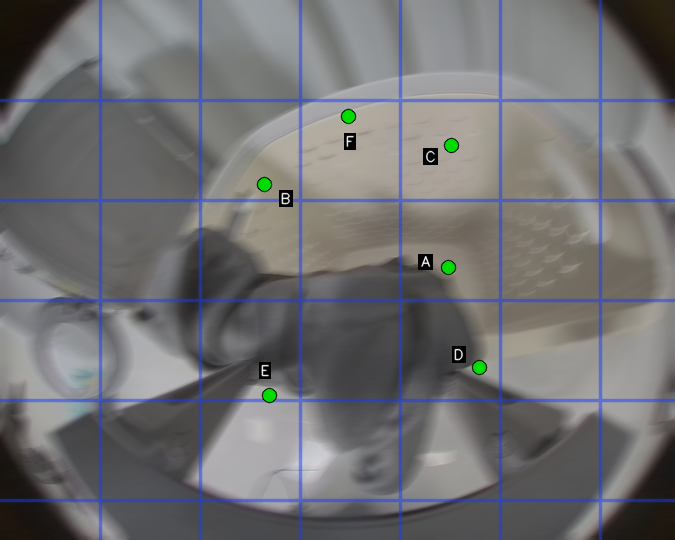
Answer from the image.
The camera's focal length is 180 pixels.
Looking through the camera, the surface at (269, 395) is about 42 centimeters away.
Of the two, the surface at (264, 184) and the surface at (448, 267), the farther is the surface at (448, 267).
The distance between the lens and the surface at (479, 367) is 28 centimeters.
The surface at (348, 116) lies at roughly 18 centimeters from the camera.
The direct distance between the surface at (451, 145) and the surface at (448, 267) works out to 27 centimeters.
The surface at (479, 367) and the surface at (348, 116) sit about 48 centimeters from each other.
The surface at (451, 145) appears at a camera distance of 19 centimeters.
